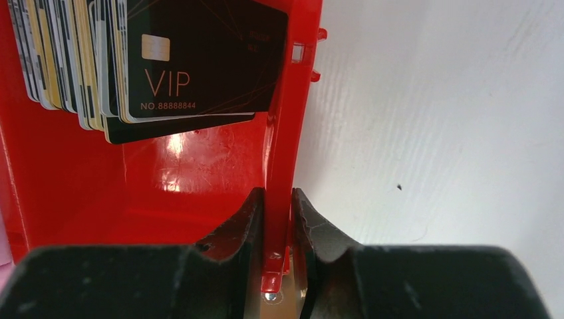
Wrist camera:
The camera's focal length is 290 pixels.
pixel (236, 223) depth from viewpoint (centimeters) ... 9.5
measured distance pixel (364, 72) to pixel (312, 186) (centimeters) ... 8.8
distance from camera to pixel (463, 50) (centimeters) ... 17.2
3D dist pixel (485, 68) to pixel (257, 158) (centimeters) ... 15.6
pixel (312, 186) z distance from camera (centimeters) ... 21.7
